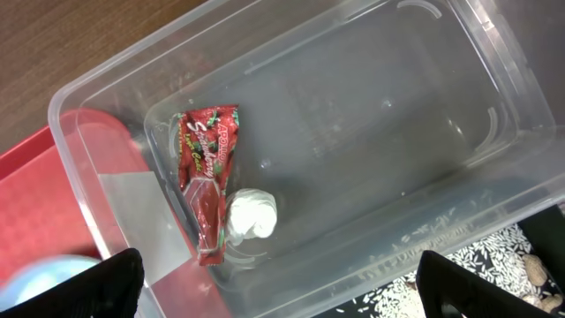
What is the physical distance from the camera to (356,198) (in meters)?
0.257

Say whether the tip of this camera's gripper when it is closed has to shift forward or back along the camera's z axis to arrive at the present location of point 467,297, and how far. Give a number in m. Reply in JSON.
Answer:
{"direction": "back", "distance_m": 0.024}

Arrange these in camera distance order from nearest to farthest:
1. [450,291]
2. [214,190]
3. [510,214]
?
[450,291] < [510,214] < [214,190]

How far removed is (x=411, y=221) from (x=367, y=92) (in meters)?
0.118

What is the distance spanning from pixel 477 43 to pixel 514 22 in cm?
2.9

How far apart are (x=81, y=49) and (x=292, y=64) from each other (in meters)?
0.218

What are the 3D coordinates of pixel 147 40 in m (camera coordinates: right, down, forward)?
(-0.080, -0.071, 0.173)

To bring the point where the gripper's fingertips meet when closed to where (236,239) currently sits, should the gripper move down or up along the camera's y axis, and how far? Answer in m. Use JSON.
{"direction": "down", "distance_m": 0.033}

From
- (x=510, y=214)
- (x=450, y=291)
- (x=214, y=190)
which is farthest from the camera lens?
(x=214, y=190)

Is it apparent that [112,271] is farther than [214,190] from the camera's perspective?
No

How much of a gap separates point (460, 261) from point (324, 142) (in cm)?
15.7

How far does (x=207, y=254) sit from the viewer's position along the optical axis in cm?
22.9

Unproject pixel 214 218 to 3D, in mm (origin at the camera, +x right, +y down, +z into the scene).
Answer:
(-53, 49, 232)

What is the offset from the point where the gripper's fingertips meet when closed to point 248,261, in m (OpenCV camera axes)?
(-0.029, 0.060, 0.169)

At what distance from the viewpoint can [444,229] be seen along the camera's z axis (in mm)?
191

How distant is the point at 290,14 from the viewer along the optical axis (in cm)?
23.5

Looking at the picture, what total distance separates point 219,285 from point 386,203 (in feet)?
0.549

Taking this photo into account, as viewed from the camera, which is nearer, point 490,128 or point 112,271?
point 112,271

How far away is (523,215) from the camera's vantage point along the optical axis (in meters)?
0.158

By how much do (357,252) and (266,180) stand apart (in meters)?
0.099

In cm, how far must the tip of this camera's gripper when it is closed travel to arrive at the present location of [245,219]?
13.5

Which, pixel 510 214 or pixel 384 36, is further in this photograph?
pixel 384 36

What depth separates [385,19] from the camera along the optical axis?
0.850 ft

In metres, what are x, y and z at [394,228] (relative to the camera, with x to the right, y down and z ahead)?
(0.097, 0.059, 0.241)

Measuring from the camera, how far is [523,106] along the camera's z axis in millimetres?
245

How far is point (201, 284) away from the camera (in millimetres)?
235

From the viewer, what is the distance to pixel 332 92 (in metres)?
0.262
